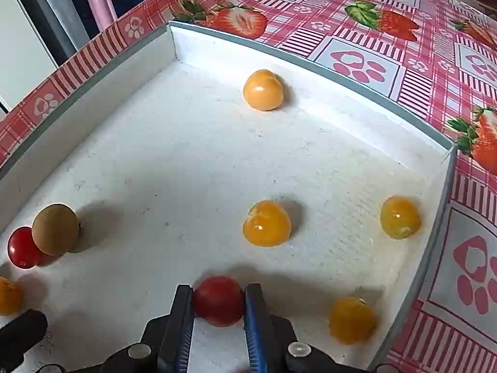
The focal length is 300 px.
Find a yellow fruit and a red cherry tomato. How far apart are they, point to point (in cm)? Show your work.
Yellow fruit: at (353, 320), depth ~ 10.6 cm
Red cherry tomato: at (217, 299), depth ~ 11.1 cm
Offset across the image ~ 5.6 cm
Depth offset = 11.1 - 10.6 = 0.5 cm
Total distance = sqrt(offset across the image**2 + depth offset**2) = sqrt(5.6**2 + 0.5**2) = 5.6 cm
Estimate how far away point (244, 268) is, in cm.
13.5
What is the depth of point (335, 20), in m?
0.23
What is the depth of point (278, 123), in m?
0.17
